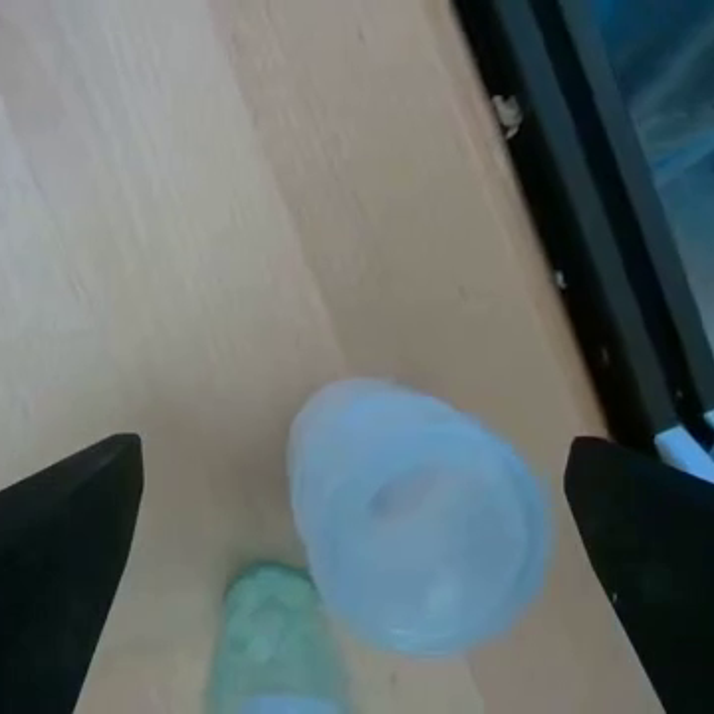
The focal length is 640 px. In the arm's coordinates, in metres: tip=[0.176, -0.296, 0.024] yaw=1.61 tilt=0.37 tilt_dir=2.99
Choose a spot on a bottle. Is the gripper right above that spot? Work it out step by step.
Bottle: pixel (415, 492)
Where the gripper would land: (355, 475)
Offset right in the picture ≈ 0.003 m
Offset up in the picture ≈ 0.002 m
Picture right, in the arm's axes = (cos(yaw), sin(yaw)) = (cos(1.61), sin(1.61)) = (-0.039, 0.999)
Picture up, in the arm's axes = (-sin(yaw), cos(yaw)) = (-0.999, -0.039)
Move = offset right × picture right + offset up × picture up = 0.003 × (-0.039, 0.999) + 0.002 × (-0.999, -0.039) = (-0.002, 0.003) m
New position = tip + move = (0.176, -0.296) + (-0.002, 0.003) = (0.174, -0.293) m
Length of the move = √((-0.002)² + 0.003²) = 0.004 m
Lined up (within 0.02 m)? 0.004 < 0.02, so yes
